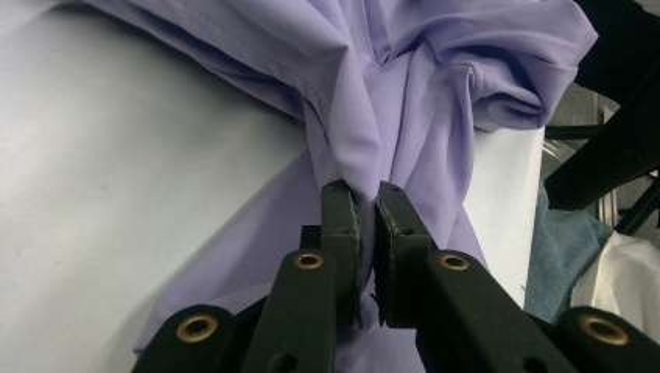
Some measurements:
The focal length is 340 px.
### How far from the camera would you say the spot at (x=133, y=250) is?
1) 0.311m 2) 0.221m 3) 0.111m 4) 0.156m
3

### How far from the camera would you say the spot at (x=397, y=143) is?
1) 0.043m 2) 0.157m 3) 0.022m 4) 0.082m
2

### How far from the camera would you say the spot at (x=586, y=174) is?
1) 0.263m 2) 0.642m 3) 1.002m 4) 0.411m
4

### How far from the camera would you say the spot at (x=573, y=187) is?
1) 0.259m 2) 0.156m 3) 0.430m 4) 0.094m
3

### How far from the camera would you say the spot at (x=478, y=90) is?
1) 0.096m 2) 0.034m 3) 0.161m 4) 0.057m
3

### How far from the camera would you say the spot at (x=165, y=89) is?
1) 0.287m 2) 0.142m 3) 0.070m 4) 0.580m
2

